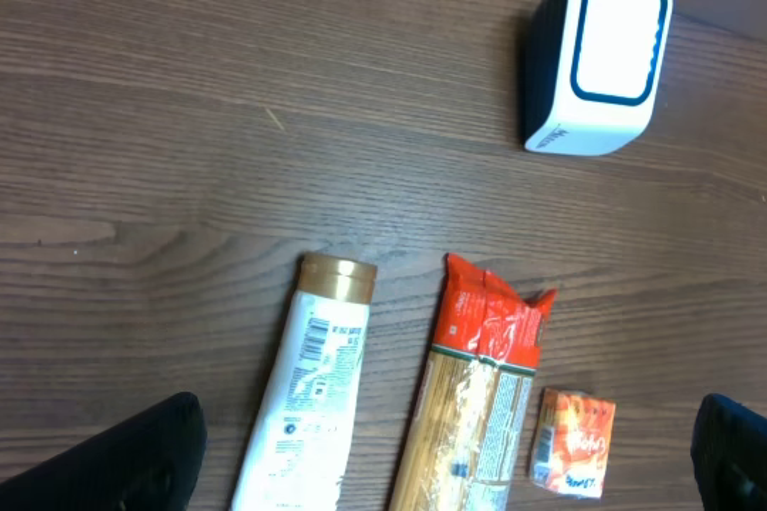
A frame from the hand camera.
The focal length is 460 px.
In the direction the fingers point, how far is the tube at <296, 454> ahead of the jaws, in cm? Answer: 13.1 centimeters
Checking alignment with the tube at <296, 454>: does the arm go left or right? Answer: left
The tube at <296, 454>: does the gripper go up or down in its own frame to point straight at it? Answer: down
